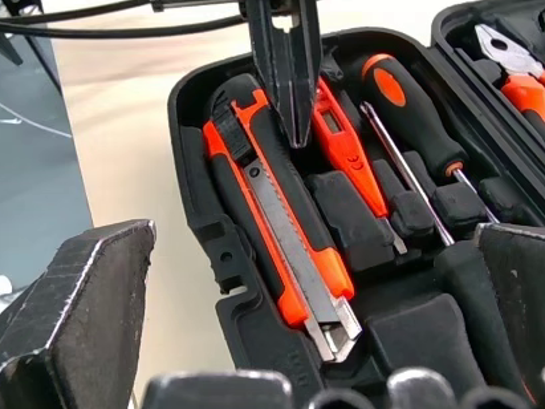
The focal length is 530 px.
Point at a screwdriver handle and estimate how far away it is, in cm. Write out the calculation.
Location: (395, 94)
Endpoints: (392, 130), (431, 101)
Size in pixels = √((431 - 392)² + (130 - 101)²) = 49 px
Physical size ≈ 2.4 cm
Depth = focal length × physical size / size in pixels = 530 × 2.4 / 49 = 26.0 cm
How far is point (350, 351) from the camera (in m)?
0.19
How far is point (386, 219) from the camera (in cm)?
22.4
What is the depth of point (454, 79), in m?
0.27
